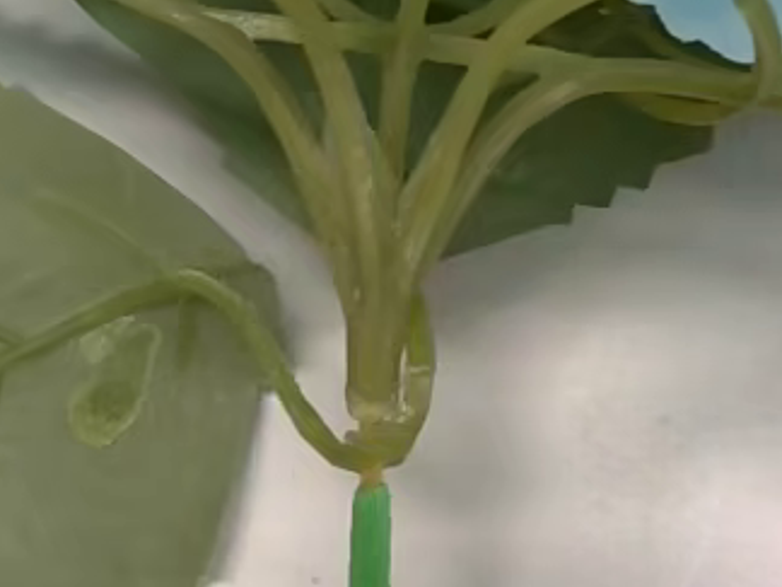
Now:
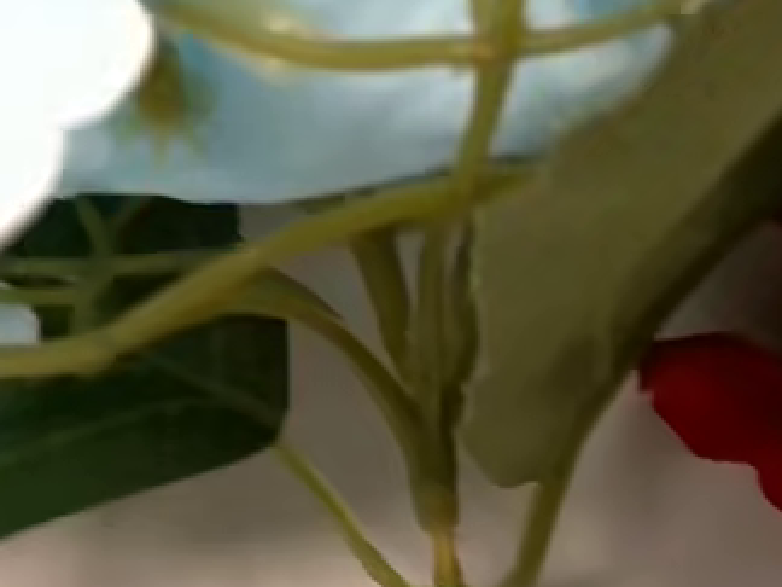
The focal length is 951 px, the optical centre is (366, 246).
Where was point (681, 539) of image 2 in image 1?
out of view
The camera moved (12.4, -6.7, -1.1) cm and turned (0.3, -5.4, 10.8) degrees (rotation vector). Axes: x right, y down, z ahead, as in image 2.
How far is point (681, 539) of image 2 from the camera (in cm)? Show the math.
Match in image 1: out of view, so can't triangulate
Depth by eye ≈ 10.9 cm
